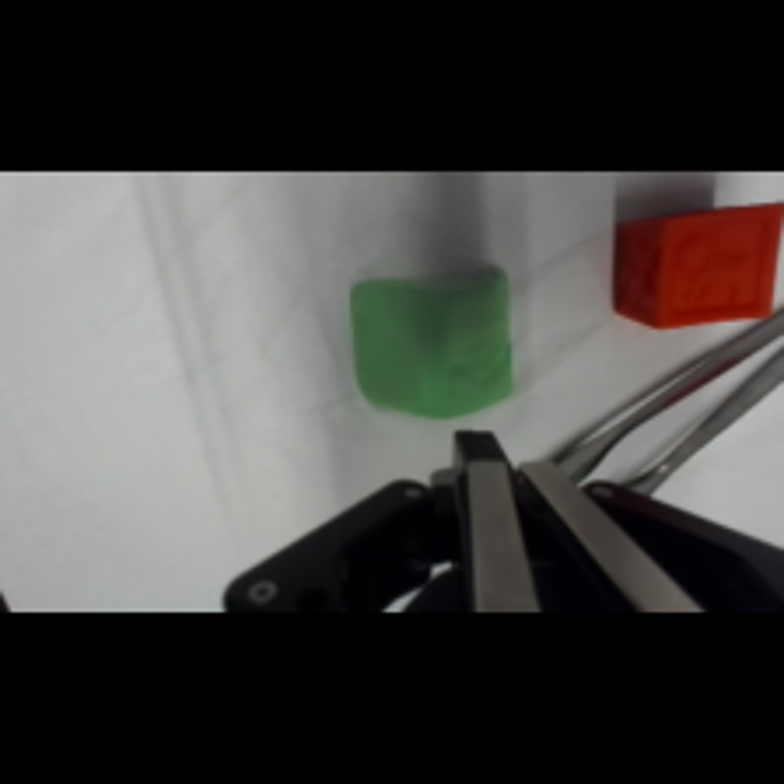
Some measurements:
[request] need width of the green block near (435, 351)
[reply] 9.4 cm
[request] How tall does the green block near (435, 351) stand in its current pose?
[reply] I'd say 4.5 cm.
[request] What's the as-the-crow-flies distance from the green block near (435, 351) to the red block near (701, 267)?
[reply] The distance is about 13.8 cm.
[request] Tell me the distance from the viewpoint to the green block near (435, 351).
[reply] Close to 23.5 cm.
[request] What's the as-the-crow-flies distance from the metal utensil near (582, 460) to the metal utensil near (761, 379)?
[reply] approx 12.3 cm
